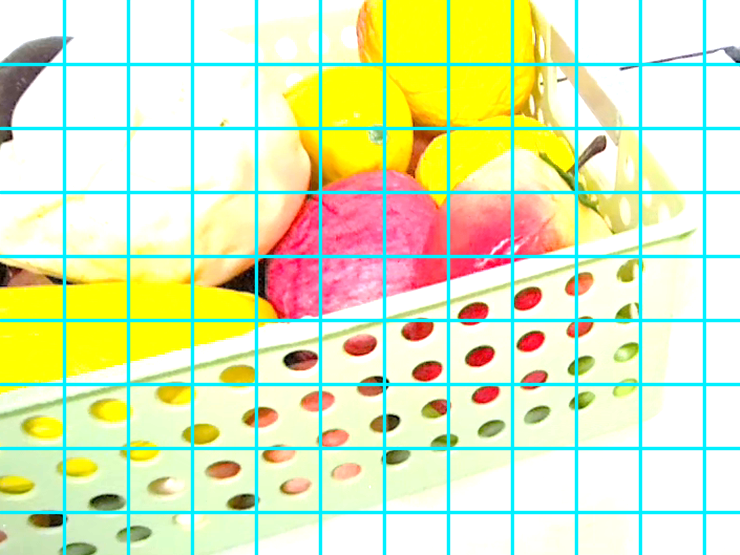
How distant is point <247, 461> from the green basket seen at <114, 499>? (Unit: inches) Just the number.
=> 1.5
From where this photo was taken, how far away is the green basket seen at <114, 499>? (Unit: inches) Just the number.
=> 8.4
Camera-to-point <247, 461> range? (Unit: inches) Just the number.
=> 8.1
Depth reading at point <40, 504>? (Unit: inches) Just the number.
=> 8.1
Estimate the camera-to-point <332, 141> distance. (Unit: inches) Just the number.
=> 10.3
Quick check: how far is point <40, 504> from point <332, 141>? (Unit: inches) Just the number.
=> 5.3
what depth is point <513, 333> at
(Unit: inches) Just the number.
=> 7.4
